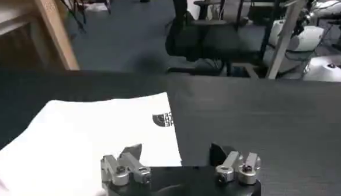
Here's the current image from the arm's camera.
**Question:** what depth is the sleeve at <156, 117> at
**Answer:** About 26.3 centimeters

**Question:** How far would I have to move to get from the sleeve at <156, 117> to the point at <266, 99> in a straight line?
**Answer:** About 17.4 centimeters

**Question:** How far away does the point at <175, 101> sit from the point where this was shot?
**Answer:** About 29.3 centimeters

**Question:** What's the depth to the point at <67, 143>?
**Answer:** About 22.6 centimeters

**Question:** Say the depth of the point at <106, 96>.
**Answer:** About 30.4 centimeters

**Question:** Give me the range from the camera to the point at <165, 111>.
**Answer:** About 27.3 centimeters

